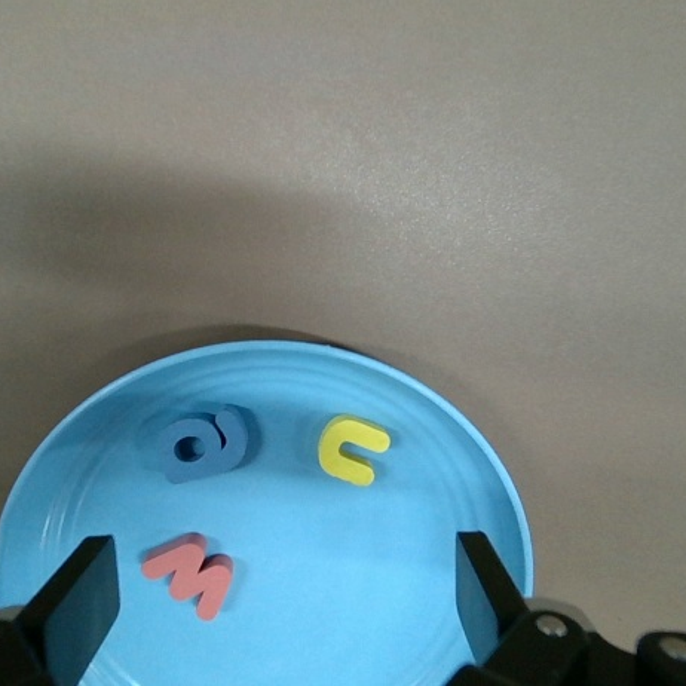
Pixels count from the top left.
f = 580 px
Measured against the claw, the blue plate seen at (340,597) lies right.
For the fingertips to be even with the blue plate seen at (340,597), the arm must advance 0.061 meters.
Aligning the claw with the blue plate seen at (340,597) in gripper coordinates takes 0.017 meters to the right and 0.055 meters down.
